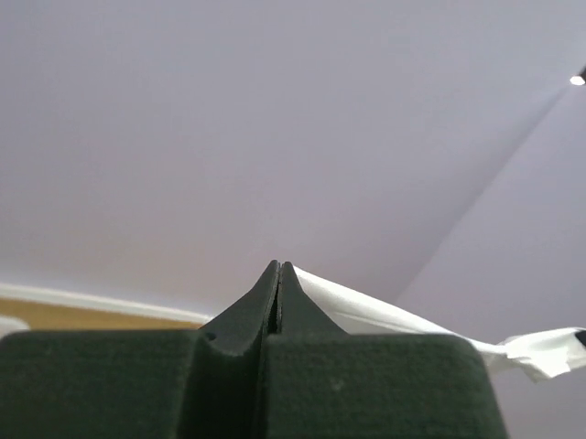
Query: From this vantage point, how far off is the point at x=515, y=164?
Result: 93.7 cm.
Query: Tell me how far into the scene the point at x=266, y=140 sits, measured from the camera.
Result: 71.5 cm.
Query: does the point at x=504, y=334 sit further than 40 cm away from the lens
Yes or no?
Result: Yes.
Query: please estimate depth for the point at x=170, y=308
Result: 88.7 cm.
